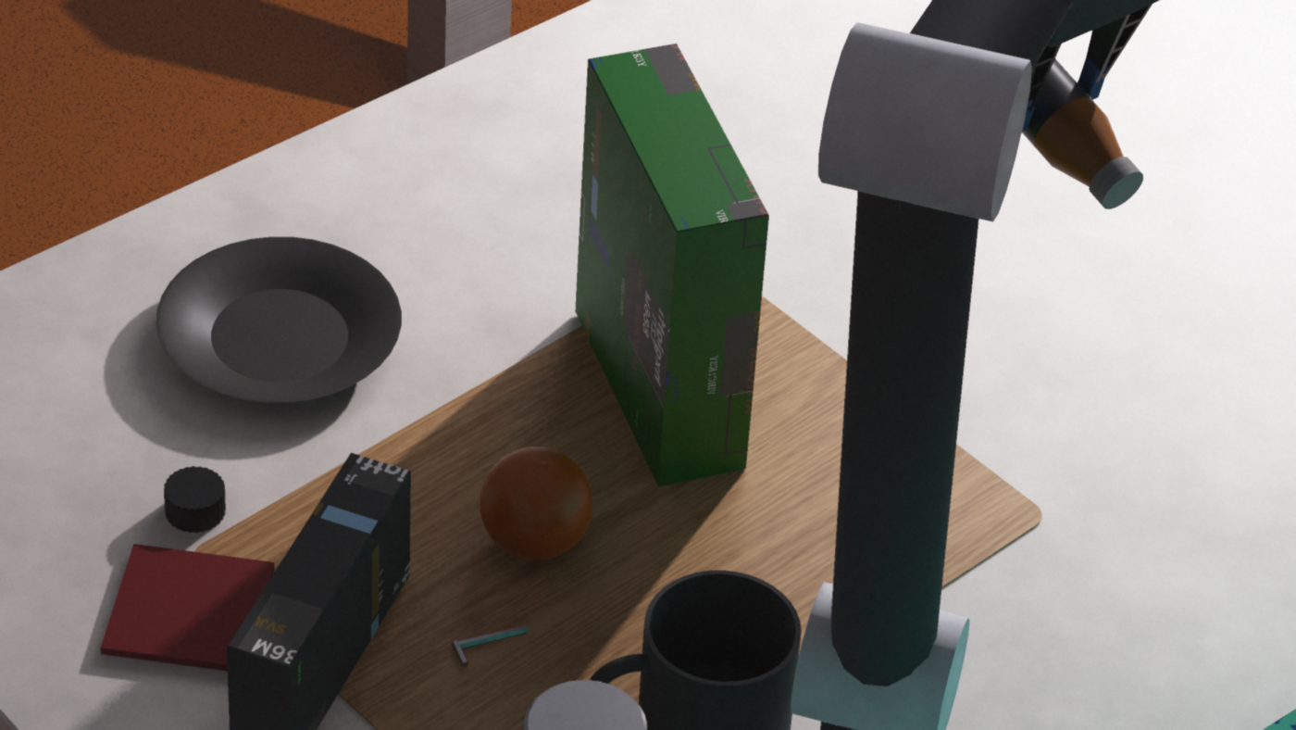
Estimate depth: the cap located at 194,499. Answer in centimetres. about 238 centimetres
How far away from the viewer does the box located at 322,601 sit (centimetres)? about 223 centimetres
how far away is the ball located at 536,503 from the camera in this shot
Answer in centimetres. about 234 centimetres
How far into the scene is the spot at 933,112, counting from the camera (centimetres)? about 177 centimetres
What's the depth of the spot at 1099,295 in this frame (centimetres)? about 258 centimetres
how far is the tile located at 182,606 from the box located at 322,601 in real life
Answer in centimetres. about 14 centimetres
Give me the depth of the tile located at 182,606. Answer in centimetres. about 234 centimetres
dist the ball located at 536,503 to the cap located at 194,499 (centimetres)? about 21 centimetres
